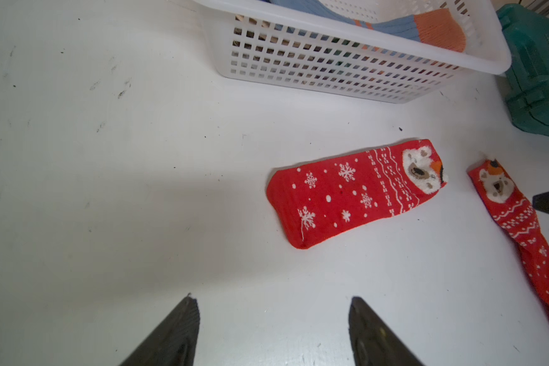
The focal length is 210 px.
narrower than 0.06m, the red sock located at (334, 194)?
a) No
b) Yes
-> a)
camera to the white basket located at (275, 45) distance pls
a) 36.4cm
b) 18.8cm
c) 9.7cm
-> b)
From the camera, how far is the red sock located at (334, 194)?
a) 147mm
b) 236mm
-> b)
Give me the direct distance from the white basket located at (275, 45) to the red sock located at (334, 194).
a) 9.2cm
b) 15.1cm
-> b)
